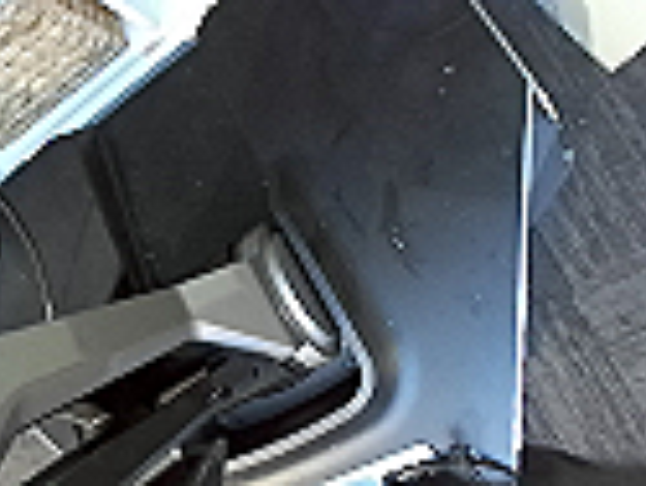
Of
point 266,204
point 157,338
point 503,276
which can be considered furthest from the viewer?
point 266,204

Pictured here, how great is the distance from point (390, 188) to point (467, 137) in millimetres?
77

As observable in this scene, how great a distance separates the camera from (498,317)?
14.81 inches

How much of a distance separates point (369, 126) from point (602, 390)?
511 mm

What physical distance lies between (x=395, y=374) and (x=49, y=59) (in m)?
0.62

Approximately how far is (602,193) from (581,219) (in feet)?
0.14

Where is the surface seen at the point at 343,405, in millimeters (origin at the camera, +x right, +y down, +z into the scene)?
(17, 140, 386)

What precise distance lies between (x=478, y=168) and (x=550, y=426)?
461 mm

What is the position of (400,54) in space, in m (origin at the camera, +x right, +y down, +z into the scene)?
(0.069, -0.169, 0.409)

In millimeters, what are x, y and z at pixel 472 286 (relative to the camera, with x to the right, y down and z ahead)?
(124, 37, 382)

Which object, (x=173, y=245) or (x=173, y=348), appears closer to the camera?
(x=173, y=348)

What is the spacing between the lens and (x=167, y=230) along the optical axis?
19.70 inches

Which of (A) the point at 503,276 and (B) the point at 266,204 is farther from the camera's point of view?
(B) the point at 266,204

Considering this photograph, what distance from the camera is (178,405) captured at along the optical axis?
23.0 cm

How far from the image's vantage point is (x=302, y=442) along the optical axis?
39.4 cm

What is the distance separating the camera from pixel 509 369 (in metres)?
0.37

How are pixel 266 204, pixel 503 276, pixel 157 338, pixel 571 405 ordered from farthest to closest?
pixel 571 405 > pixel 266 204 > pixel 503 276 > pixel 157 338

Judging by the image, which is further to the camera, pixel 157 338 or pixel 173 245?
pixel 173 245

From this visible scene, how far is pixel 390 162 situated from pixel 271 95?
138mm

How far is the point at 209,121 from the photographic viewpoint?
50.4 cm

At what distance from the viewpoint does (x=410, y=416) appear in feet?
1.28

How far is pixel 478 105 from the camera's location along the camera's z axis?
388 mm

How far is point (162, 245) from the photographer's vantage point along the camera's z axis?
0.50 meters
